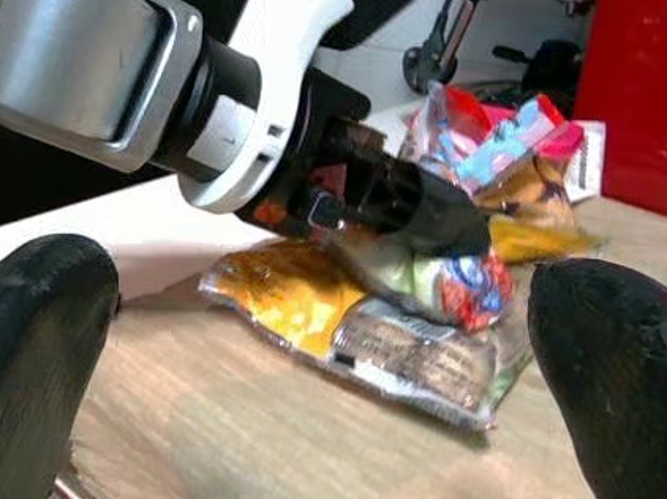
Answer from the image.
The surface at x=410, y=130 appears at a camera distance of 26.9 cm.
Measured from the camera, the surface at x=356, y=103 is 21.6 cm away.
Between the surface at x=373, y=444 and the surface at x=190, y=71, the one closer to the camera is the surface at x=190, y=71.
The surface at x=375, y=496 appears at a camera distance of 19.3 cm.
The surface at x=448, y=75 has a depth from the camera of 53.3 cm.
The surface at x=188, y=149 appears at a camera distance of 19.1 cm.
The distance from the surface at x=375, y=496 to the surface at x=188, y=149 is 11.7 cm.
